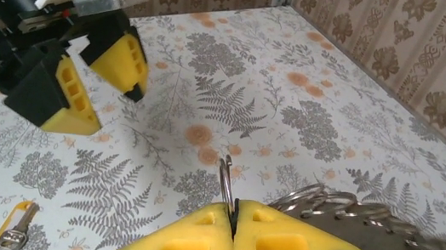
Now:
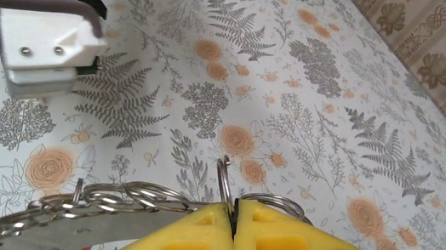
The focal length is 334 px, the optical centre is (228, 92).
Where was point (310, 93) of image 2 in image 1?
[307, 161]
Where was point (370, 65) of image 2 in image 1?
[370, 116]
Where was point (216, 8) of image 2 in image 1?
[205, 90]
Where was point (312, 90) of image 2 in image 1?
[310, 157]
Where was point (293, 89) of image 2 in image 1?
[289, 160]
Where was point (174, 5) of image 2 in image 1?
[163, 95]
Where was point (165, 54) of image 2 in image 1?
[156, 148]
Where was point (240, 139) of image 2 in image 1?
hidden
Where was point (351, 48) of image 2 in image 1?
[346, 103]
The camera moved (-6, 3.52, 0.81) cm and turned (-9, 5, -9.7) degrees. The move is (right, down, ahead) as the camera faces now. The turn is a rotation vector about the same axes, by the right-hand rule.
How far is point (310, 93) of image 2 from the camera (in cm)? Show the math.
In image 1: (307, 161)
Lens distortion: small
With the camera's turn undone = (307, 161) rotated by (9, -5, 9.7) degrees = (268, 117)
Parallax in x = 268 − 310 = -42 px
Pixels from centre = 268 − 228 = 40 px
Depth = (focal length × move right − pixels from centre × move ahead) / parallax = (334 × (-6) − 40 × 0.81) / (-42) = (-2004 − 32.4) / (-42) = -2036.4 / (-42) = 48.5 cm
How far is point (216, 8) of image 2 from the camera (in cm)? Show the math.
In image 1: (205, 90)
Lens distortion: small
With the camera's turn undone = (205, 90) rotated by (9, -5, 9.7) degrees = (180, 31)
Parallax in x = 180 − 216 = -36 px
Pixels from centre = 180 − 228 = -48 px
Depth = (focal length × move right − pixels from centre × move ahead) / parallax = (334 × (-6) − (-48) × 0.81) / (-36) = (-2004 − (-38.88)) / (-36) = -1965.12 / (-36) = 54.6 cm
